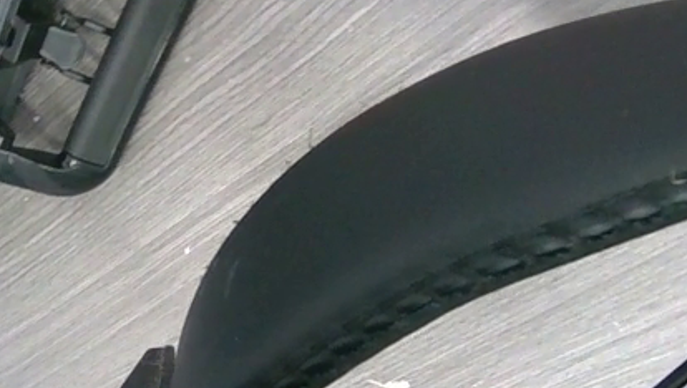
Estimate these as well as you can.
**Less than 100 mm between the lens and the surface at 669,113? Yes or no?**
Yes

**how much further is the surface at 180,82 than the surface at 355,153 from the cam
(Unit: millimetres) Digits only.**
252

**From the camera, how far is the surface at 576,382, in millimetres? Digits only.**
357

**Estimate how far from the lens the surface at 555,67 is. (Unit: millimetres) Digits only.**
80

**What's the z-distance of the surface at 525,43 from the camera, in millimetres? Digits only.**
85

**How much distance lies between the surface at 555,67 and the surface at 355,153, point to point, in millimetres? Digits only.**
22

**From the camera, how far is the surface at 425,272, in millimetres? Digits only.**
71

